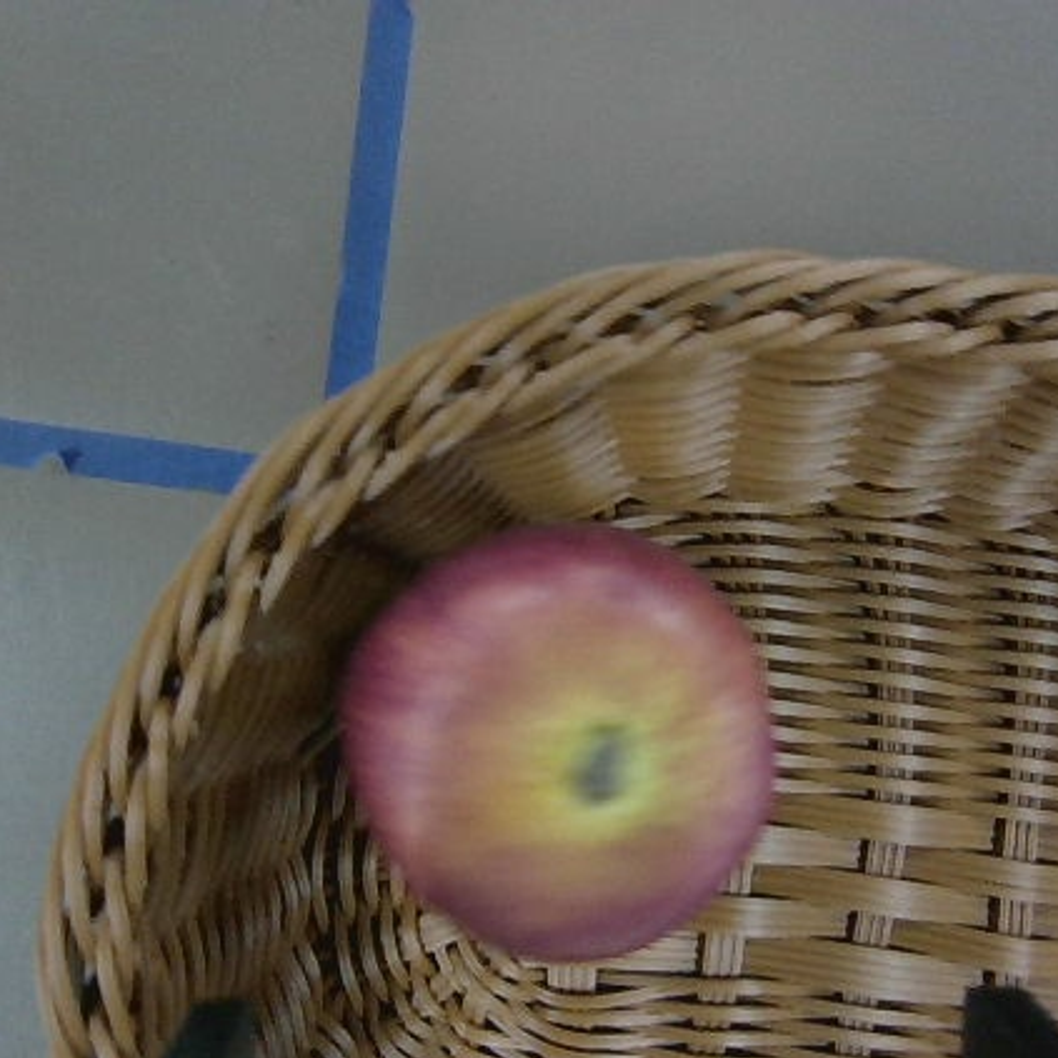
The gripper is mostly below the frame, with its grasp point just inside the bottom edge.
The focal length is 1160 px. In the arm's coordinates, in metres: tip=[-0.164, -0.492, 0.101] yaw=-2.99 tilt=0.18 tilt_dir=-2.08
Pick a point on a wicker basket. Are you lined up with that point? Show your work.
Wicker basket: pixel (996, 511)
Where the gripper would land: (561, 946)
Error right in the picture ≈ 0.098 m
Error up in the picture ≈ 0.078 m
Picture right, in the arm's axes = (cos(yaw), sin(yaw)) = (cos(-2.99), sin(-2.99)) = (-0.989, -0.151)
Picture up, in the arm's axes = (-sin(yaw), cos(yaw)) = (0.151, -0.989)
Move = error right * picture right + error up * picture up = 0.098 * (-0.989, -0.151) + 0.078 * (0.151, -0.989) = (-0.085, -0.092) m
New position = tip + move = (-0.164, -0.492) + (-0.085, -0.092) = (-0.249, -0.584) m
Length of the move = sqrt((-0.085)^2 + (-0.092)^2) = 0.125 m
Lined up (within 0.02 m)? 0.125 >= 0.02, so no
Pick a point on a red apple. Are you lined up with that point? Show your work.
Red apple: pixel (551, 706)
Where the gripper would land: (561, 946)
Error right in the picture ≈ -0.003 m
Error up in the picture ≈ 0.042 m
Picture right, in the arm's axes = (cos(yaw), sin(yaw)) = (cos(-2.99), sin(-2.99)) = (-0.989, -0.151)
Picture up, in the arm's axes = (-sin(yaw), cos(yaw)) = (0.151, -0.989)
Move = error right * picture right + error up * picture up = -0.003 * (-0.989, -0.151) + 0.042 * (0.151, -0.989) = (0.009, -0.041) m
New position = tip + move = (-0.164, -0.492) + (0.009, -0.041) = (-0.155, -0.533) m
Length of the move = sqrt(0.009^2 + (-0.041)^2) = 0.042 m
Lined up (within 0.02 m)? 0.042 >= 0.02, so no
